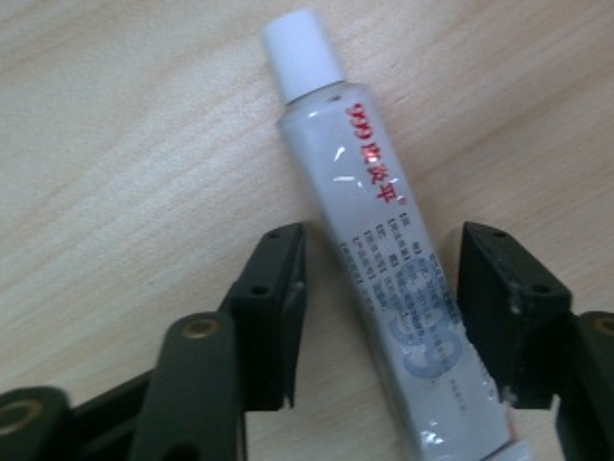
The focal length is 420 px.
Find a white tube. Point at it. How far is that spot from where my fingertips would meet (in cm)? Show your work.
Where the fingertips would meet: pixel (379, 258), depth ≈ 11.4 cm
White tube: pixel (440, 388), depth ≈ 9.5 cm
Ahead = object depth - fingertip depth = 9.5 - 11.4 = -1.9 cm
Right of the fingertips ≈ 1.3 cm
Down from the fingertips ≈ 2.9 cm
Distance = √(ahead² + right² + down²) = √((-1.9)² + 1.3² + 2.9²) = 3.7 cm
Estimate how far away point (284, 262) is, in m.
0.078
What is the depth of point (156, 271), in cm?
10.8
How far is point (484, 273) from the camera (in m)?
0.080
